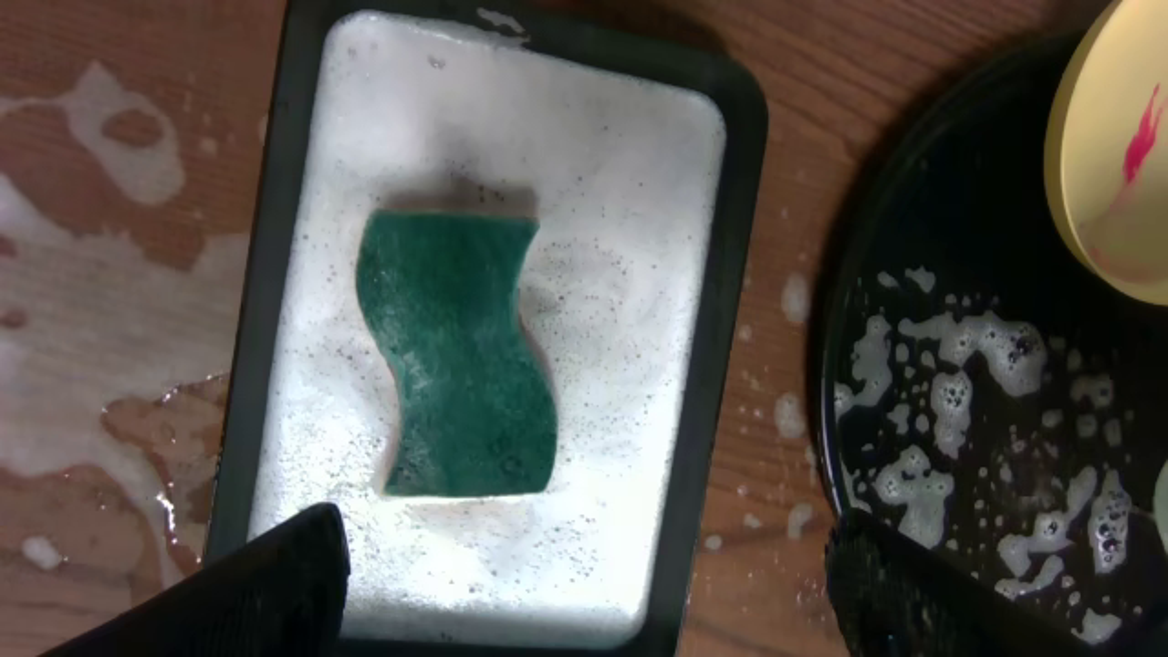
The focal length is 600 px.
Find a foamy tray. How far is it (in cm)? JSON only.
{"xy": [488, 108], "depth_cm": 24.8}
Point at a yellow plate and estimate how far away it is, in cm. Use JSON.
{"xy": [1105, 148], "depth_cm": 29.9}
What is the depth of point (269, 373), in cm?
23.1
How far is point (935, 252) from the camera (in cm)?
30.3
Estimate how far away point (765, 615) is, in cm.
30.2
